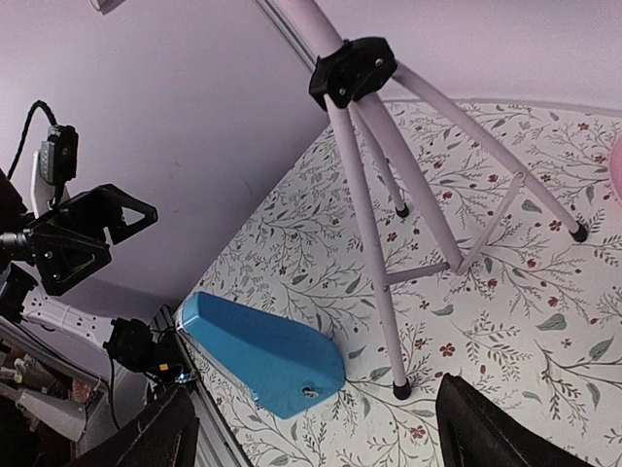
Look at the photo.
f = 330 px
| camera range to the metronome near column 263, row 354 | 32.5 centimetres |
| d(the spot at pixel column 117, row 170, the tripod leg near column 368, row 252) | 63.4 centimetres |
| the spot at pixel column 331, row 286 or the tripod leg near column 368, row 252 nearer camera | The tripod leg near column 368, row 252 |
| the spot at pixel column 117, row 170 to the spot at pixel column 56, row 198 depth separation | 37.7 centimetres |
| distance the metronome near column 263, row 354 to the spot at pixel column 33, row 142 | 64.7 centimetres |
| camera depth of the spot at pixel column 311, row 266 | 54.9 centimetres |
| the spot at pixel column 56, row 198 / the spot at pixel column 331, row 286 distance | 38.5 centimetres |
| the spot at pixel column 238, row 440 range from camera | 40.7 centimetres |
